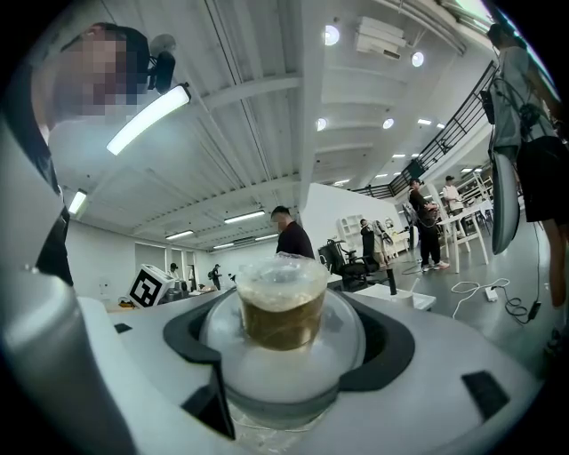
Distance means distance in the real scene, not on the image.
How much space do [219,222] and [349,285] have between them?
14.147 feet

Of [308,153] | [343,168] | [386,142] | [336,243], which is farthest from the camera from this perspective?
[343,168]

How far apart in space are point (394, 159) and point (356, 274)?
6.004 m

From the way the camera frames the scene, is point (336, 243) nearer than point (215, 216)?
Yes

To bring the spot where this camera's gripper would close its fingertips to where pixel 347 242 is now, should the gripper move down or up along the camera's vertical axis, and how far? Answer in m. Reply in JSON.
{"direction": "down", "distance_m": 0.467}

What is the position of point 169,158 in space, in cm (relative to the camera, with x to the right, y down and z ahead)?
(-176.0, -105.7, 157.8)

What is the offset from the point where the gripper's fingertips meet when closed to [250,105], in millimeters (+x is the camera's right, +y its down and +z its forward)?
(-382, -1509, 1152)

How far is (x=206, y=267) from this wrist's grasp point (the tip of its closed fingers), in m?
6.582

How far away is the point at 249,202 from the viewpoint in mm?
3579

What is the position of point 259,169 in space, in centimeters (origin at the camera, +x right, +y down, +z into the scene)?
(-45.4, -110.4, 244.3)

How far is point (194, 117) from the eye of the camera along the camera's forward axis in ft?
3.831

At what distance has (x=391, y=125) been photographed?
375.0cm

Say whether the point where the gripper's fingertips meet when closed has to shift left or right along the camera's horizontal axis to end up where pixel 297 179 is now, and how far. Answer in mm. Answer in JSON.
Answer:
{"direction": "right", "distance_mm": 322}

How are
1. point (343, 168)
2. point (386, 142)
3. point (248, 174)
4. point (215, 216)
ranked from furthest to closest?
point (343, 168), point (386, 142), point (215, 216), point (248, 174)

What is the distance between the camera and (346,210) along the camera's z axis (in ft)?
14.933

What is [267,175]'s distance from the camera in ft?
8.798

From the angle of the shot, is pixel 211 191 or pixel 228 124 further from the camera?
pixel 211 191

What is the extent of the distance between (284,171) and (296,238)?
1.926m

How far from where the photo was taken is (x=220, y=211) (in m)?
3.675

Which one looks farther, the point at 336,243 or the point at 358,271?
the point at 336,243

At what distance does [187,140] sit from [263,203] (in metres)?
2.568

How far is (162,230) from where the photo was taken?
11.708 feet

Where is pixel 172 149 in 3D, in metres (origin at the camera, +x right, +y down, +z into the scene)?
(-1.601, -1.123, 1.467)

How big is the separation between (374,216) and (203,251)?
24.242 ft

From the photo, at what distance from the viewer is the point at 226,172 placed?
2300 millimetres

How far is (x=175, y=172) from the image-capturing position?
1.887 m

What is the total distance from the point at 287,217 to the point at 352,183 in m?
6.271
